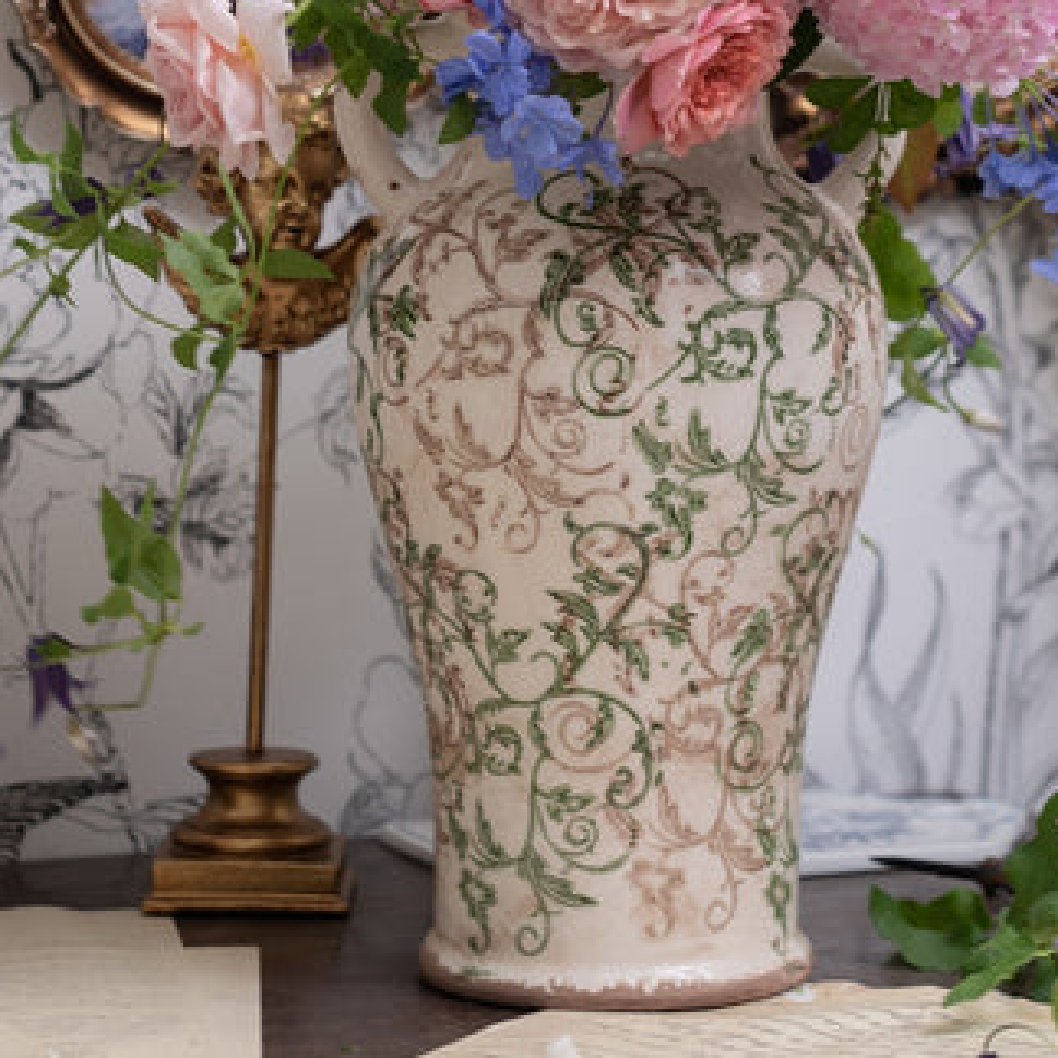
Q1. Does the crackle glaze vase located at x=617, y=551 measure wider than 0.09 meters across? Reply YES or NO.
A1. YES

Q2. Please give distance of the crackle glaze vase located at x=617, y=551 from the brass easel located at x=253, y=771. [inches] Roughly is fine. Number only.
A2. 10

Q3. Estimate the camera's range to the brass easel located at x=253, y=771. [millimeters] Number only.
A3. 1500

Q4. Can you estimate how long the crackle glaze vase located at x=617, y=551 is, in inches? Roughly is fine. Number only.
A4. 12

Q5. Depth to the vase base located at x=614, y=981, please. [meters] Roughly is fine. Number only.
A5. 1.33

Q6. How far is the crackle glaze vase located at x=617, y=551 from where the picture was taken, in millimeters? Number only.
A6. 1316

